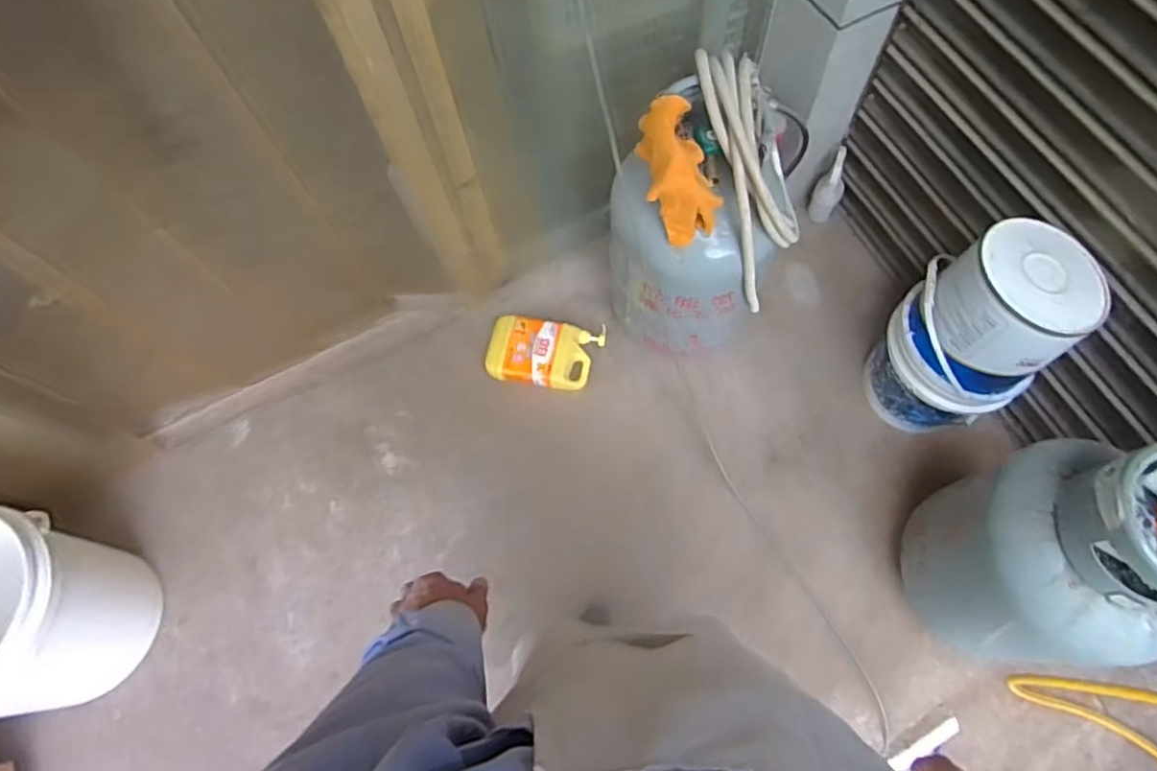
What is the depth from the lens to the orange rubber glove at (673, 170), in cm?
107.7
